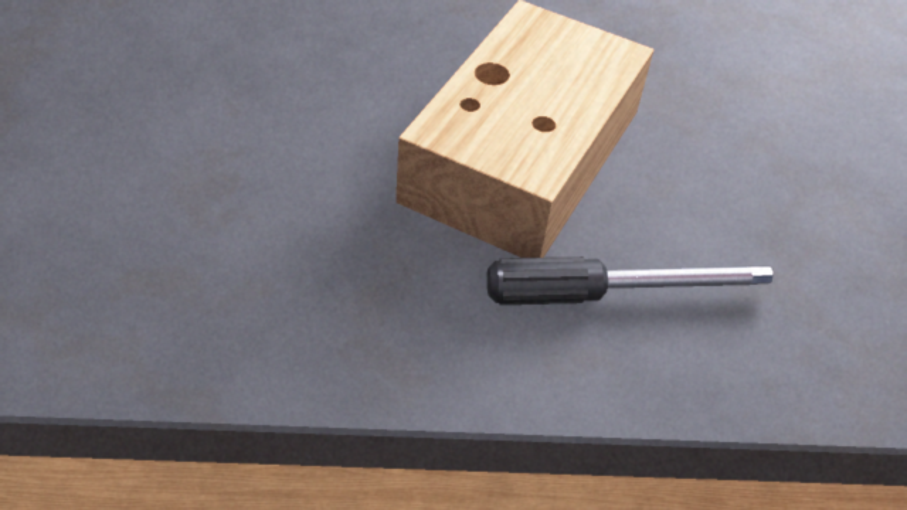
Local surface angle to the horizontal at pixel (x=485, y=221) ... 90°
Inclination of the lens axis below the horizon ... 48°
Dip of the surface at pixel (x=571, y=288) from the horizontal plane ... 53°
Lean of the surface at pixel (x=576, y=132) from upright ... 90°
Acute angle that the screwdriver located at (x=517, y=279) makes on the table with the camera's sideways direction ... 5°
